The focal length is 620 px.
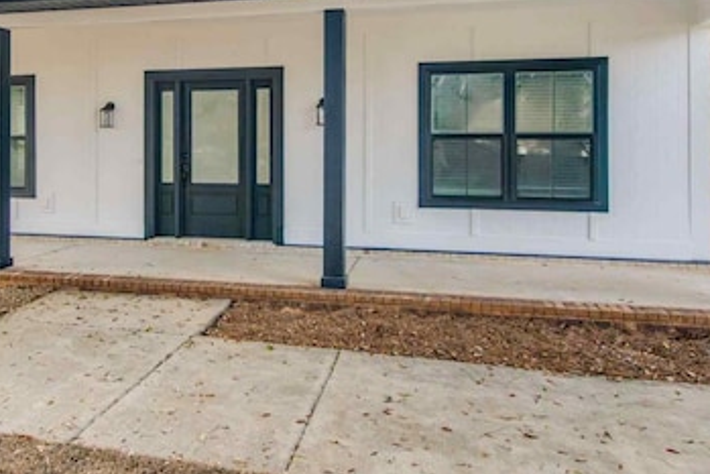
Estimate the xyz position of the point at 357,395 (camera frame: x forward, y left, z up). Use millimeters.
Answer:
(3734, 12, -893)

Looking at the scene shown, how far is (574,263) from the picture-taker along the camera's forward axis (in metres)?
6.85

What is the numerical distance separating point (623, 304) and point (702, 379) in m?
1.07

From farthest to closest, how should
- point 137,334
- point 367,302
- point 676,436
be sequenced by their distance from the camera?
point 367,302, point 137,334, point 676,436

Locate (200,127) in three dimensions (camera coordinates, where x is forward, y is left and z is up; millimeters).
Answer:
(7223, 1883, 1338)

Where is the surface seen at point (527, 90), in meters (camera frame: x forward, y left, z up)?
(6.71, -1.79, 1.58)

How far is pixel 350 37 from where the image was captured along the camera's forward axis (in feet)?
22.3

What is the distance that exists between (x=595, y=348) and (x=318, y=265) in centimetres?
270

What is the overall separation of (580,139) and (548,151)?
1.10 feet

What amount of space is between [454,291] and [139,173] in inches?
161

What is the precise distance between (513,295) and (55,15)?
499cm

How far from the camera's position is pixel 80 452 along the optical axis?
9.54ft

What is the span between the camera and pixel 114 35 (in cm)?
709

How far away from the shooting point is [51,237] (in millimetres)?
7488

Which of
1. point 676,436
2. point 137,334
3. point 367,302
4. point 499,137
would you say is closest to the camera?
point 676,436

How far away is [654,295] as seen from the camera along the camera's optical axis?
18.4 ft

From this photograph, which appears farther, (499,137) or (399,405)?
(499,137)

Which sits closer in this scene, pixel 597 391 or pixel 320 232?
pixel 597 391

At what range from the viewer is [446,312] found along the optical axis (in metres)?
5.31

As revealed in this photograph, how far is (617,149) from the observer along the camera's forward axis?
672 centimetres

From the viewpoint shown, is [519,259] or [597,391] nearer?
[597,391]

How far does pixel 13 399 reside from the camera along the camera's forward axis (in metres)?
3.42

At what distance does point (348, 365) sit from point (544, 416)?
3.95ft
